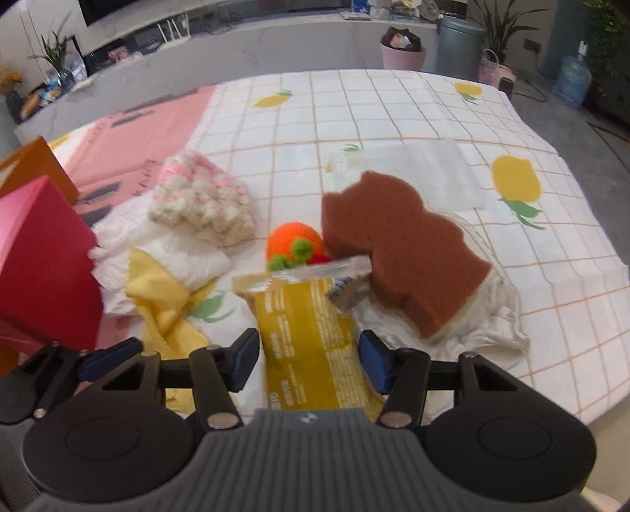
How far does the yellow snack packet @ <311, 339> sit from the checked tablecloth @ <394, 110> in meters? It comes to 0.345m.
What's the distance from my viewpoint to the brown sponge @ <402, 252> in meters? Around 0.180m.
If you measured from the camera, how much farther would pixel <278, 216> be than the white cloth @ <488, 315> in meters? 0.083m farther.
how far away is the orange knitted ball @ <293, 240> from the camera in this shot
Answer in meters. 0.192m or so.
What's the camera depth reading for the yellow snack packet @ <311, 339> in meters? The depth is 0.132m.
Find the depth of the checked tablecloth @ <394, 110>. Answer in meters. 0.350m or so.
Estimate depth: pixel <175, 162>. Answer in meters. 0.213m or so.
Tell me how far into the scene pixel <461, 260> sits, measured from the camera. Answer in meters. 0.174m from the camera.
